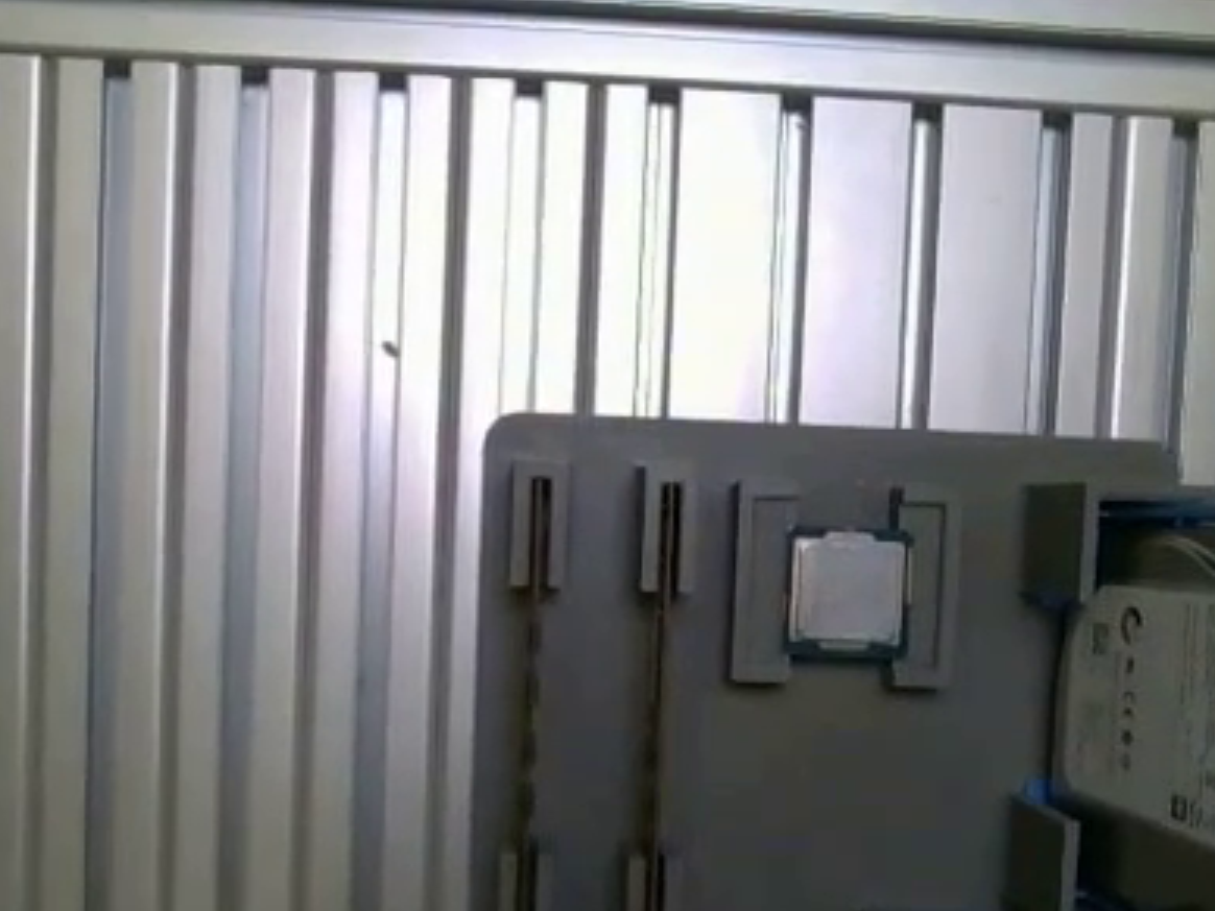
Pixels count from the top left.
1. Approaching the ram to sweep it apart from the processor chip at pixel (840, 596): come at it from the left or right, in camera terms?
right
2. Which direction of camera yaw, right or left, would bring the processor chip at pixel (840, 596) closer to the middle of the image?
right
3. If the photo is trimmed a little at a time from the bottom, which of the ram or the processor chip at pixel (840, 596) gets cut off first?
the ram
